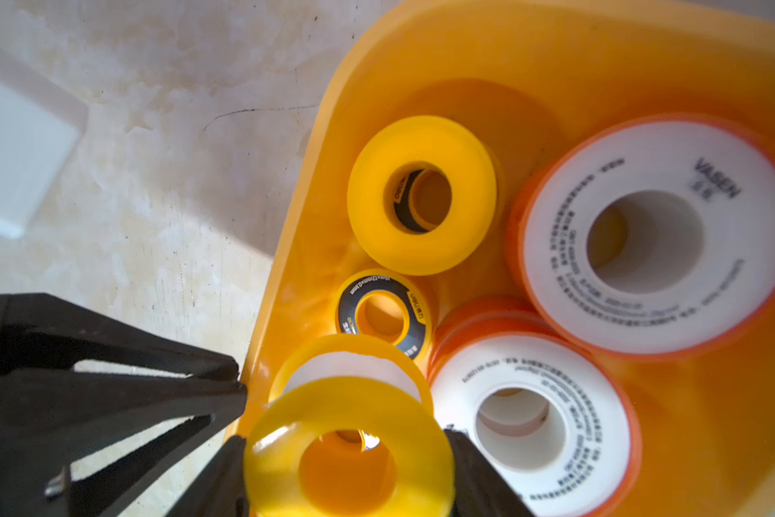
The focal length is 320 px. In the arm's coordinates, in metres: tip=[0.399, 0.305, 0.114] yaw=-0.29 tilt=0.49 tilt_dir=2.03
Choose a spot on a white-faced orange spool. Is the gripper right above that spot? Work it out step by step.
White-faced orange spool: pixel (695, 189)
Going straight down, the gripper lands at: (405, 347)
Error right in the picture: about 0.098 m
Error up in the picture: about 0.075 m
Picture right, in the arm's axes = (cos(yaw), sin(yaw)) = (cos(-0.29), sin(-0.29)) = (0.958, -0.286)
Picture up, in the arm's axes = (-sin(yaw), cos(yaw)) = (0.286, 0.958)
Move = error right * picture right + error up * picture up = 0.098 * (0.958, -0.286) + 0.075 * (0.286, 0.958) = (0.115, 0.044) m
Goal = tip + move = (0.399, 0.305) + (0.115, 0.044) = (0.514, 0.349) m
Distance to move = sqrt(0.115^2 + 0.044^2) = 0.123 m
Lined up (within 0.02 m)? 0.123 >= 0.02, so no
